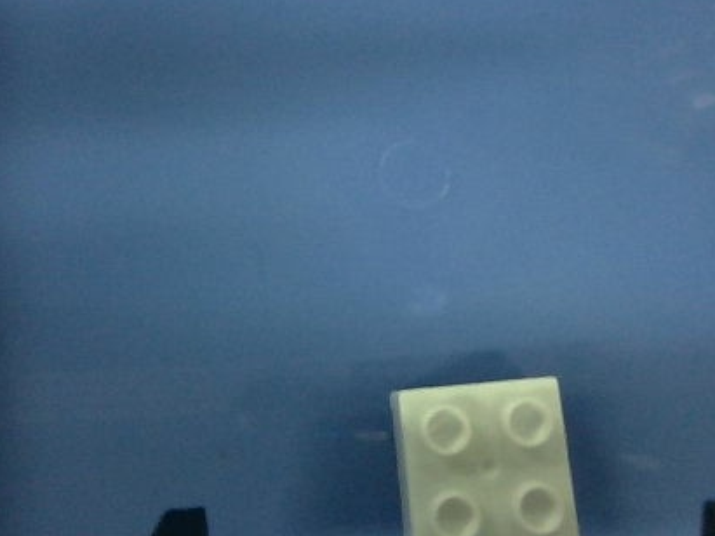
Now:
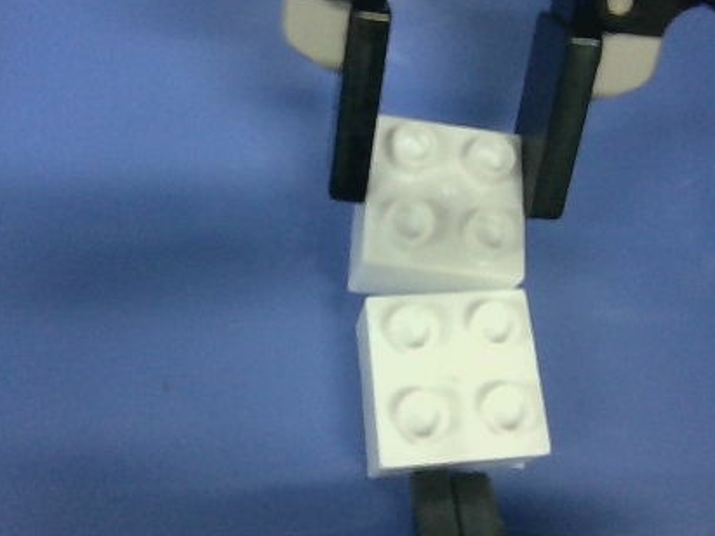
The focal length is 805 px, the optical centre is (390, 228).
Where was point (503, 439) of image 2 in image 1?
moved
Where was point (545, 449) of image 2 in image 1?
moved
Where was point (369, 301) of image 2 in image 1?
moved
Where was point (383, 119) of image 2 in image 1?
moved
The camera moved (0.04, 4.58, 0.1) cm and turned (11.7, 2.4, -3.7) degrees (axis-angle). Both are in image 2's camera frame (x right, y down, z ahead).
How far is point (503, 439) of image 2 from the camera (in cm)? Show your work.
In image 1: it moved, so can't triangulate
Depth ≈ 14.4 cm
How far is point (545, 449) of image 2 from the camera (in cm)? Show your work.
In image 1: it moved, so can't triangulate
Depth ≈ 14.5 cm
